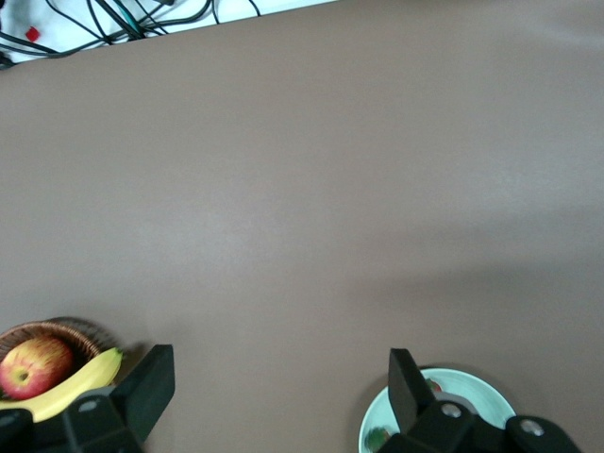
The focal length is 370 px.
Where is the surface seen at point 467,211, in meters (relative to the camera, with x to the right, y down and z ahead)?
(0.208, -0.024, 0.467)

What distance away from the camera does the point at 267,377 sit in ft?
1.606

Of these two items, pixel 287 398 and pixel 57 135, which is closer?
pixel 287 398

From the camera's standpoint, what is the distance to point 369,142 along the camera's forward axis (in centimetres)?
47.9

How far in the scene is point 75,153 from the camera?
0.516 m

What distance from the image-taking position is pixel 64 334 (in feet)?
1.592

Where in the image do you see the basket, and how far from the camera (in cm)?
(57, 328), 48.2 cm

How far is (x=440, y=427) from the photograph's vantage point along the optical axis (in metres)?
0.097

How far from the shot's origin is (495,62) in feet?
1.525

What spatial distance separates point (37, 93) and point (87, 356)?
380 millimetres

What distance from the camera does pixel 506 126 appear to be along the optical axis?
1.519 feet

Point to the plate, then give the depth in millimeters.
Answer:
(473, 388), 453 millimeters

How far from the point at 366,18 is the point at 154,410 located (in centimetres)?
51.1

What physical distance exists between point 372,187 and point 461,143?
0.126 m

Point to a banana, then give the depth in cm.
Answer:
(81, 380), 43.7 cm

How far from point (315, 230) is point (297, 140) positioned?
123mm

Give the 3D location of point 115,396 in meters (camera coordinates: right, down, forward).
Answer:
(-0.060, 0.052, 0.114)

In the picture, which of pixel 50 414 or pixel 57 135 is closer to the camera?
pixel 50 414

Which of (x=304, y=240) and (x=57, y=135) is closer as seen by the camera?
(x=304, y=240)

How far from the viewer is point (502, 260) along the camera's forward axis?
18.20 inches
